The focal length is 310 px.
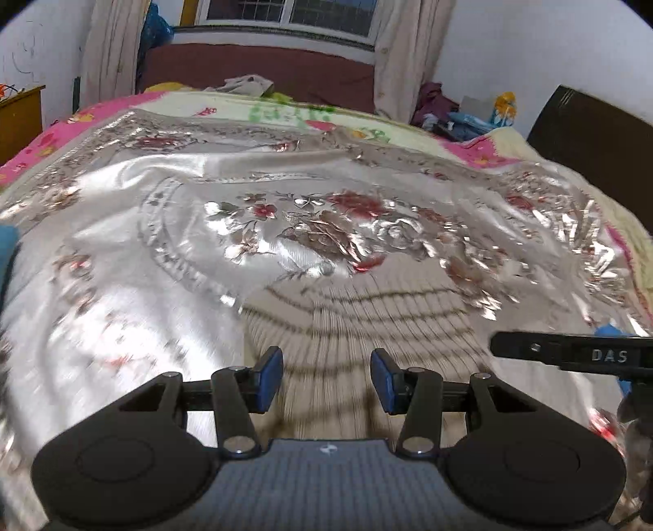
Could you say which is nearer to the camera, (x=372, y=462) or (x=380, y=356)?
(x=372, y=462)

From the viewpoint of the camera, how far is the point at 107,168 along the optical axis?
13.86 inches

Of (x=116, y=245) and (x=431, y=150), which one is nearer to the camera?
(x=116, y=245)

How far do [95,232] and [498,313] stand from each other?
1.625 ft

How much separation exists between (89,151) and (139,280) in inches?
17.75

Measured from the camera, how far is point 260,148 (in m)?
0.56

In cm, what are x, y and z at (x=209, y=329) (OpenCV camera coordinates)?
(-9.9, 3.8, 23.7)

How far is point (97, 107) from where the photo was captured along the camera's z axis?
628 mm

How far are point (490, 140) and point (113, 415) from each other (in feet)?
4.71

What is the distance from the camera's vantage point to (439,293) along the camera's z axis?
0.28 metres

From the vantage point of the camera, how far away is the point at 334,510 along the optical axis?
0.04 meters

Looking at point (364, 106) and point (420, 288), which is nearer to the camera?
point (420, 288)

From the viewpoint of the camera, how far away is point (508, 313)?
34.9 centimetres

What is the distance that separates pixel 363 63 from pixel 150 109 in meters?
1.52

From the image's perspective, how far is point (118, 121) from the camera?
1.875 ft

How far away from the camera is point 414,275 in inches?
11.70

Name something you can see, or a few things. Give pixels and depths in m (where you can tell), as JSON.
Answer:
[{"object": "pink floral blanket", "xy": [61, 131]}, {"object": "shiny silver floral bedspread", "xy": [163, 245], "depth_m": 0.289}, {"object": "dark headboard", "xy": [591, 134]}]

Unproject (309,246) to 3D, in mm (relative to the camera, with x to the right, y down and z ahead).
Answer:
(-21, -43, 348)
